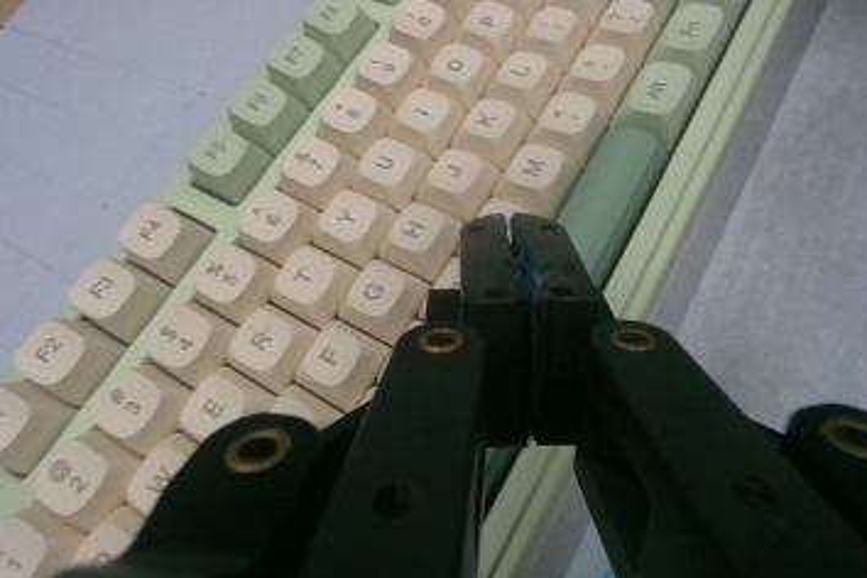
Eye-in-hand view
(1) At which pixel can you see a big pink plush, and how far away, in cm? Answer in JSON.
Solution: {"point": null, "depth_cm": null}
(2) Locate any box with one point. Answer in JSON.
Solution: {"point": null}
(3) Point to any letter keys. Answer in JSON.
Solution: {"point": [329, 231]}
